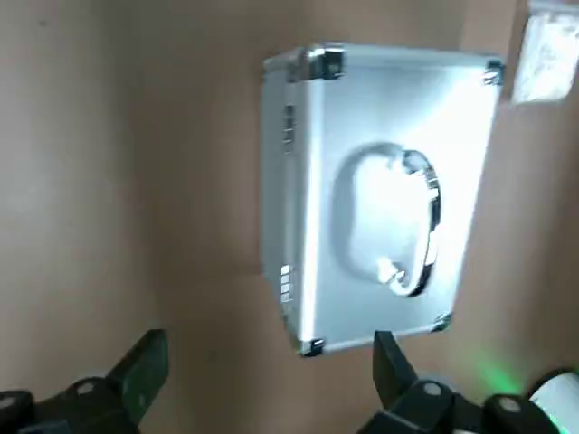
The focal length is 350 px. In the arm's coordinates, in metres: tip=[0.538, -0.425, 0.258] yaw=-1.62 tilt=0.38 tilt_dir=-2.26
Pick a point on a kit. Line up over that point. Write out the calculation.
Kit: pixel (380, 190)
Spot straight below the gripper: (215, 192)
Offset right in the image ≈ 0.110 m
Offset up in the image ≈ 0.031 m
Image right, in the arm's axes = (cos(yaw), sin(yaw)) = (cos(-1.62), sin(-1.62)) = (-0.049, -0.999)
Image up, in the arm's axes = (-sin(yaw), cos(yaw)) = (0.999, -0.049)
Move = offset right * image right + offset up * image up = 0.110 * (-0.049, -0.999) + 0.031 * (0.999, -0.049) = (0.026, -0.111) m
Target = tip + move = (0.538, -0.425) + (0.026, -0.111) = (0.564, -0.536) m
Length of the move = sqrt(0.026^2 + (-0.111)^2) = 0.114 m
Already lined up (within 0.02 m)? 0.114 >= 0.02, so no
